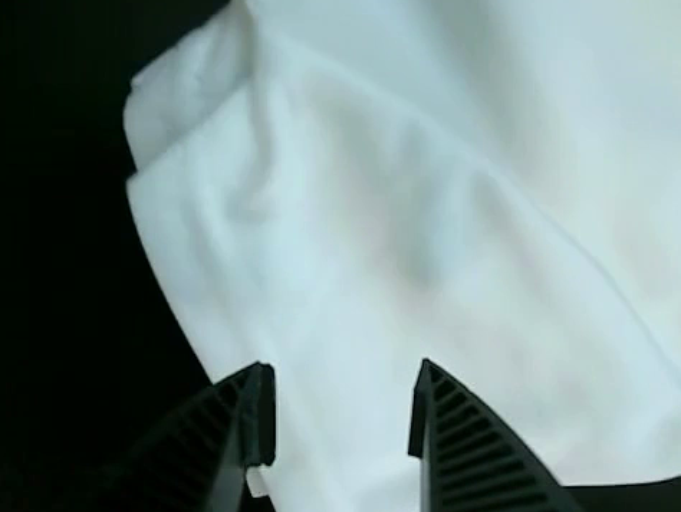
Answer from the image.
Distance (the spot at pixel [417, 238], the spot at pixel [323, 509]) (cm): 8
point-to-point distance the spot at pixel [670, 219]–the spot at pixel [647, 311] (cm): 2
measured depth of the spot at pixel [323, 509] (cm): 17
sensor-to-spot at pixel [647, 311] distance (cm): 16
